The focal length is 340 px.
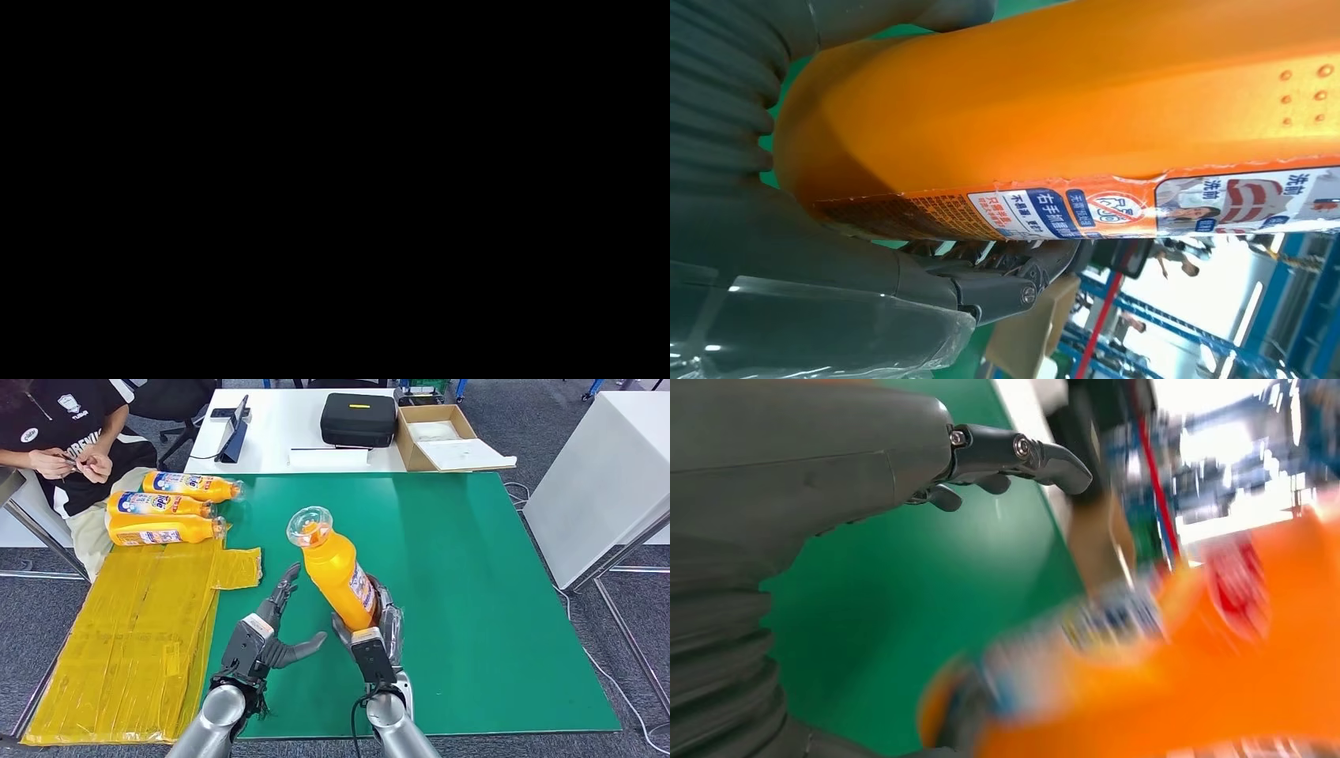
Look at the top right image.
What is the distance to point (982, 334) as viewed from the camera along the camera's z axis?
71.7 centimetres
